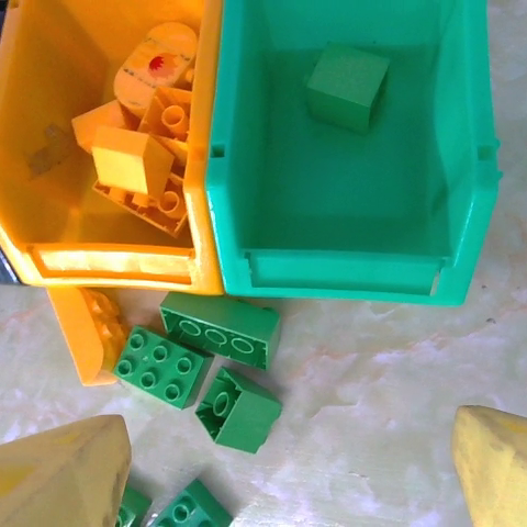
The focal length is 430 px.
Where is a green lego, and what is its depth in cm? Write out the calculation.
Position in the image: (346, 82)
Endpoints: (311, 75), (378, 98)
Span in pixels = √((378 − 311)² + (98 − 75)²) = 71 px
Actual span ≈ 4.0 cm
Depth = focal length × actual span ÷ span in pixels = 430 × 4.0 ÷ 71 = 24.2 cm
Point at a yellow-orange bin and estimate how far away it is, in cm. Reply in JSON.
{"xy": [51, 38], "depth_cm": 24.6}
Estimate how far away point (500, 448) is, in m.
0.073
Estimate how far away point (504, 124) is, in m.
0.255
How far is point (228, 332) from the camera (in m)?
0.234
